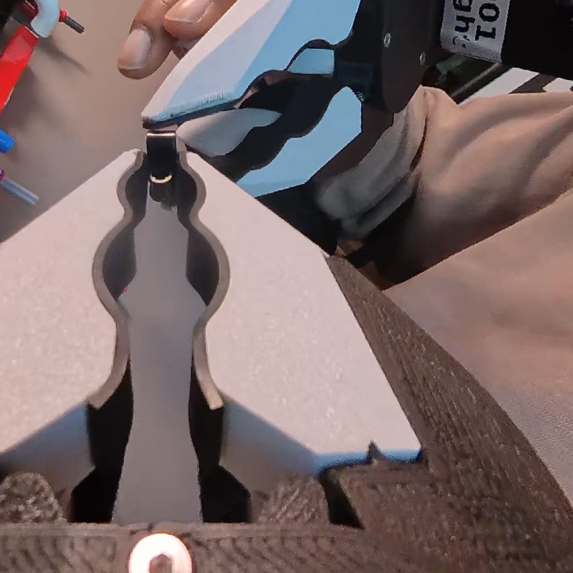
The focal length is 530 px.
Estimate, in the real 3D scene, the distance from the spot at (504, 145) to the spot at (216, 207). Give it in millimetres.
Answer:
338 mm
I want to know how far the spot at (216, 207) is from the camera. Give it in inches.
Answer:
4.2 in
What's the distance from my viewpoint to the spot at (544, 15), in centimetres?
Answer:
20.8 cm
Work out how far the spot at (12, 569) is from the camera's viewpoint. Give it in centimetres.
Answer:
5.0 cm
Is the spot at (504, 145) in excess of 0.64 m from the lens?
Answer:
no
